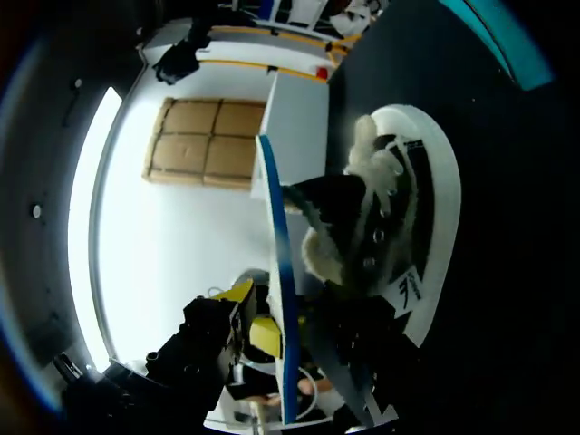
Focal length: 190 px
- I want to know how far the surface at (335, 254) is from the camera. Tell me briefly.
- It's roughly 10.3 centimetres from the lens.
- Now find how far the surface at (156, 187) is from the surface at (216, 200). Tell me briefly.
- ~58.8 centimetres
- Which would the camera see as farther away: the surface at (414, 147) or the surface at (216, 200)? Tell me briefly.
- Probably the surface at (216, 200).
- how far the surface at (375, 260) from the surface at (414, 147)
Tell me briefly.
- It's about 8.9 centimetres.
